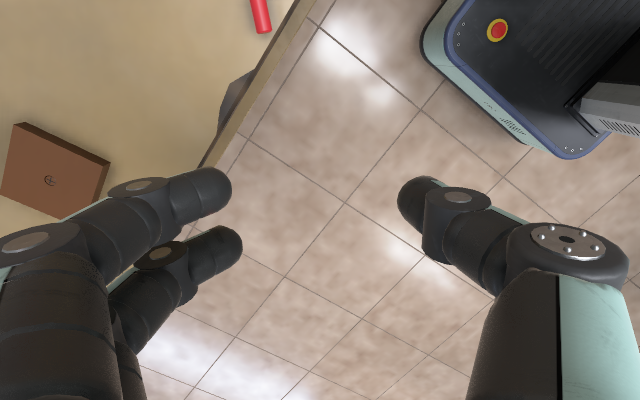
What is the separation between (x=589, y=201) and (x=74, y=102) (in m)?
1.573

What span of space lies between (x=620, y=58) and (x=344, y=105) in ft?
2.295

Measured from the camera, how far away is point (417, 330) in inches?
57.96

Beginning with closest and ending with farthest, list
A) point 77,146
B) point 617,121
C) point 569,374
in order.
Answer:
point 569,374, point 77,146, point 617,121

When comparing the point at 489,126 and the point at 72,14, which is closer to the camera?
the point at 72,14

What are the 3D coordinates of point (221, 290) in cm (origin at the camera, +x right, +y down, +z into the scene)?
(-42.3, 38.8, 134.6)

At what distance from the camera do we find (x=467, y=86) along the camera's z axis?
872 mm

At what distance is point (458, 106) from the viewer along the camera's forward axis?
3.459ft

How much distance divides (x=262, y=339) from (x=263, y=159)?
87.7 cm

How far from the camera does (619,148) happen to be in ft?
3.706

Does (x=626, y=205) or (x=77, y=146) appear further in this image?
(x=626, y=205)

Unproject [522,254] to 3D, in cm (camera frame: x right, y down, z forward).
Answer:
(5.5, 1.5, 8.5)

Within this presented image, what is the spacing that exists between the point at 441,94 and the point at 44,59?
40.57 inches

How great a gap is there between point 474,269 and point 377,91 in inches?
39.67

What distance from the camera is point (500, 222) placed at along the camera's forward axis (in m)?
0.103

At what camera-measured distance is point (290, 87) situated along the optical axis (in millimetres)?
1016

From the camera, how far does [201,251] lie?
0.136 metres

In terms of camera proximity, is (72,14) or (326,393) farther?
(326,393)

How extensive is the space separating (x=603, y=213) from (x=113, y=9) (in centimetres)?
163.4

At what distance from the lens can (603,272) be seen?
0.076 m

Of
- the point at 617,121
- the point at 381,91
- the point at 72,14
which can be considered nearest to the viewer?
the point at 72,14

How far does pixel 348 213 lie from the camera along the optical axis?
120.9cm

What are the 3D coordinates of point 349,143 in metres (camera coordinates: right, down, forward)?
(0.103, -0.198, 1.097)
